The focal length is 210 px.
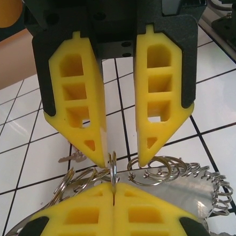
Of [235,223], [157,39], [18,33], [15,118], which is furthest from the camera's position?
[18,33]

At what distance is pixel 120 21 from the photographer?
0.116m

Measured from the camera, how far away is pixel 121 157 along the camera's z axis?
0.307 meters

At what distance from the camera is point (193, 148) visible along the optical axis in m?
0.274

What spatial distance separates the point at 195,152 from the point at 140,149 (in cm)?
19.0

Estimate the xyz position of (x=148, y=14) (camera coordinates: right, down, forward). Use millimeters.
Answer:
(13, -45, 92)

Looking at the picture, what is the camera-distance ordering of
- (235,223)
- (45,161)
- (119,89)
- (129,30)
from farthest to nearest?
(119,89) → (45,161) → (235,223) → (129,30)

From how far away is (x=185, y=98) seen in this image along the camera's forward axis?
0.318 ft

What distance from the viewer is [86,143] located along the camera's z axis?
0.102 meters

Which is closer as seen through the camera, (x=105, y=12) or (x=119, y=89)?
(x=105, y=12)

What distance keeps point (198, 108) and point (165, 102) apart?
0.762 feet

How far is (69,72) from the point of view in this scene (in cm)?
10.5

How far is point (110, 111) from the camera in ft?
1.261

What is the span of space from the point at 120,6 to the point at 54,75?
47 millimetres

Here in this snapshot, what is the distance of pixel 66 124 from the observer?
100 mm

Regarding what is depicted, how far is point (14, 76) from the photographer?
727 millimetres

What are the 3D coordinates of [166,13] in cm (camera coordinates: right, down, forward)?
(2.1, -4.5, 9.2)

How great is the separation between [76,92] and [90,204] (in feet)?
0.180

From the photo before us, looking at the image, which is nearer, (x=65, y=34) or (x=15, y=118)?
(x=65, y=34)

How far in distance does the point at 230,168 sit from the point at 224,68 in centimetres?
18.1

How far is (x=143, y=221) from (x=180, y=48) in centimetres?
7.3

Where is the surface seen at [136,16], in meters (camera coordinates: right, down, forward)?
(0.008, -0.046, 0.095)

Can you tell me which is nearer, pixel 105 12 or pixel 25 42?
pixel 105 12
